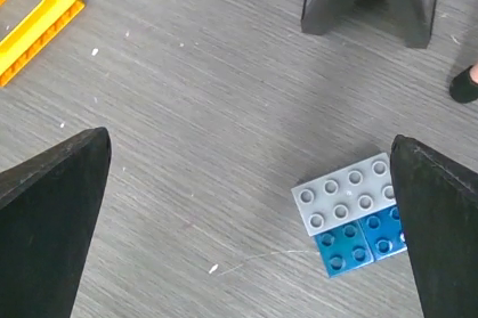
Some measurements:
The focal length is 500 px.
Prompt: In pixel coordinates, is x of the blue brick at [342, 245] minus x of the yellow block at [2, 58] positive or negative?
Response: positive

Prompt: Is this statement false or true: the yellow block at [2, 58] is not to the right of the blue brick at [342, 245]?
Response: true

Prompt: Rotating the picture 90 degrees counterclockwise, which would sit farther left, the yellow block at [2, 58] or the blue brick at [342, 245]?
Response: the yellow block

